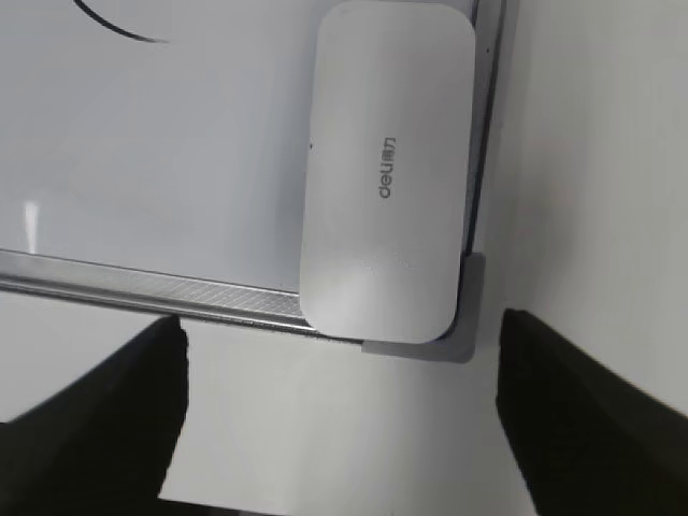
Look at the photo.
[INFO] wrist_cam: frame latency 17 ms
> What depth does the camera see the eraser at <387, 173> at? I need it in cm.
About 22 centimeters.
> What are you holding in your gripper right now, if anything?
I am not holding anything; there is nothing between my black fingers.
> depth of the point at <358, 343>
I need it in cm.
About 24 centimeters.
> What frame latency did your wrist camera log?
The wrist camera logged a frame latency of 17 ms.
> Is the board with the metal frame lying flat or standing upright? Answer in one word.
Flat
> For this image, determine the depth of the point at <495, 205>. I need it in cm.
About 24 centimeters.
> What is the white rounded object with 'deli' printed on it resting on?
It is resting on the corner of a framed whiteboard.
